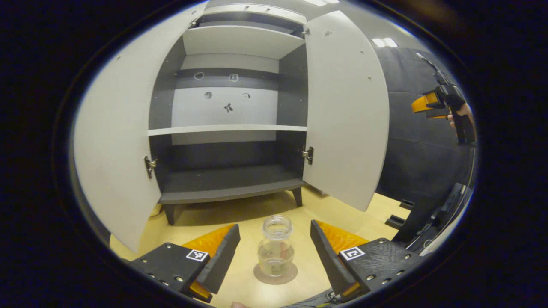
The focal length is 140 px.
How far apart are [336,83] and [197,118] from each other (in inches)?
21.97

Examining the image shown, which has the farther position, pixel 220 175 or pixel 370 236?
pixel 220 175

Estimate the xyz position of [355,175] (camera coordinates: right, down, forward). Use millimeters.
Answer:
(197, 53, 284)

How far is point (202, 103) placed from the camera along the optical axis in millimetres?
510

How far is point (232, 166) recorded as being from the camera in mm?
614

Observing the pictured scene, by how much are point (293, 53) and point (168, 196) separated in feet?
2.658

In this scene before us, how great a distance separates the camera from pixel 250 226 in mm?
376

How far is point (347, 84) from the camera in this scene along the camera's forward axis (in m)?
0.266

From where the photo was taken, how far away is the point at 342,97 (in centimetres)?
29.2

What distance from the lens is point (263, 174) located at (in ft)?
1.787

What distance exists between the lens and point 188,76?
0.433 m

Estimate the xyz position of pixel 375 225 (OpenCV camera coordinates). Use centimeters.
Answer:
(37.5, 28.9, 33.1)

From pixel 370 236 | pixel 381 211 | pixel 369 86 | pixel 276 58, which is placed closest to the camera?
pixel 369 86

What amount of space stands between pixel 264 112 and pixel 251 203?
0.481 meters

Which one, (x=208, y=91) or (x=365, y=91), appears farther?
(x=208, y=91)

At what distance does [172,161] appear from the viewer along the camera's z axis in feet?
1.590

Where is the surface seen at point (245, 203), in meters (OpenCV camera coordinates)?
(-0.108, 0.214, 0.504)

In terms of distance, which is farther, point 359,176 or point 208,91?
point 208,91

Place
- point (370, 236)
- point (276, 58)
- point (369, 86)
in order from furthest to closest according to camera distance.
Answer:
point (276, 58) > point (370, 236) > point (369, 86)

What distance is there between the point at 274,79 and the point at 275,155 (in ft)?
1.491

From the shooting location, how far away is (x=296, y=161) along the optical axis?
52.9 centimetres

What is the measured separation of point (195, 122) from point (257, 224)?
0.530m

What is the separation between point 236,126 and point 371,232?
57.4 cm
